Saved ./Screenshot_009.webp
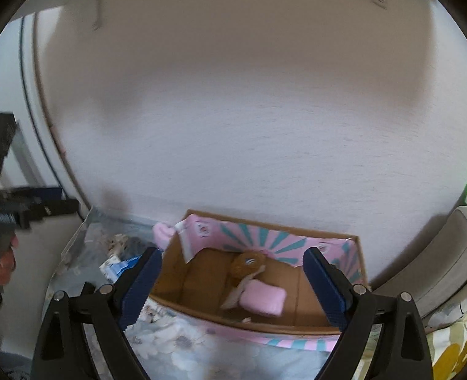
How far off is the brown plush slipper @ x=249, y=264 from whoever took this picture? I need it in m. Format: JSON {"estimate_m": 0.328}
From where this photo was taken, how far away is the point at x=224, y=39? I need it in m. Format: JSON {"estimate_m": 0.165}
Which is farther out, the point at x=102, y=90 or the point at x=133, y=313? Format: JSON {"estimate": "point at x=102, y=90"}
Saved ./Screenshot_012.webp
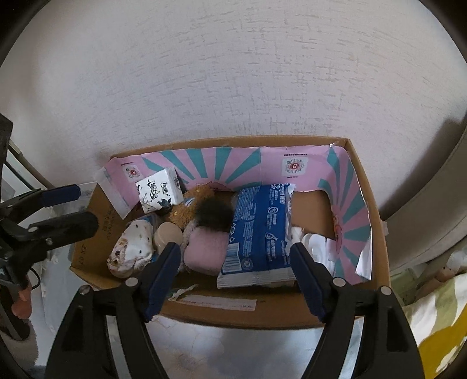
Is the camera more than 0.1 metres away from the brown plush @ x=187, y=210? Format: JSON {"estimate": true}
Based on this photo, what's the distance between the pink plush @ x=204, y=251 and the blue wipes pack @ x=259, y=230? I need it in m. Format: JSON {"estimate_m": 0.062}
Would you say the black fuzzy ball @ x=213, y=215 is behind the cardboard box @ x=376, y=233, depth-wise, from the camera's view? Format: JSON {"estimate": true}
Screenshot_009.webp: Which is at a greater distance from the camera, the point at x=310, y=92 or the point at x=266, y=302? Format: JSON {"estimate": "point at x=266, y=302"}
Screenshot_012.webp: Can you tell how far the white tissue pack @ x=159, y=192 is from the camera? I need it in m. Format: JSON {"estimate_m": 0.203}
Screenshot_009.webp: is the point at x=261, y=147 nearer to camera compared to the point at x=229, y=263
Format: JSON {"estimate": true}
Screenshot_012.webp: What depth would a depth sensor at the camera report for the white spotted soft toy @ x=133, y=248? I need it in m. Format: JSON {"estimate_m": 0.161}
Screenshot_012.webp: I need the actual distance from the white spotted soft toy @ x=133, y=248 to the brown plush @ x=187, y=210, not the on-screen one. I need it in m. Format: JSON {"estimate_m": 0.079}
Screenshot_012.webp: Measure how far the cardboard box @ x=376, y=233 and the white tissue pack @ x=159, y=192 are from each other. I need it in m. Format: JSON {"estimate_m": 0.226}
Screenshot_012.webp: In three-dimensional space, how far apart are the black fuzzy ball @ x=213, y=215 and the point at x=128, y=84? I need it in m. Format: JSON {"estimate_m": 0.181}
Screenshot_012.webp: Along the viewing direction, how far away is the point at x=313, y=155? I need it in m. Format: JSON {"estimate_m": 0.175}
